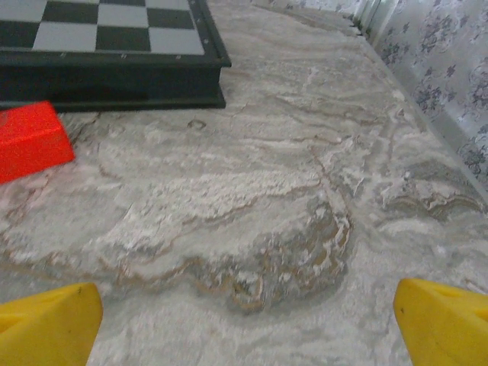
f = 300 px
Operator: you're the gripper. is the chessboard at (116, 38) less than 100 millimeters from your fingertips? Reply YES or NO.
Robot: NO
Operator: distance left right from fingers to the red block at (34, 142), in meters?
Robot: Best guess: 0.125 meters left.
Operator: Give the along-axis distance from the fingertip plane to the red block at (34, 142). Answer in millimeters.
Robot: Approximately 99 millimeters.
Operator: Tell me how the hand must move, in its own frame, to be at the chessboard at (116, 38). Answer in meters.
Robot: Go 0.101 meters left, 0.076 meters up and 0.187 meters forward.
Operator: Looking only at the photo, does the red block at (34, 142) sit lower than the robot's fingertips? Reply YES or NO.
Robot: NO.
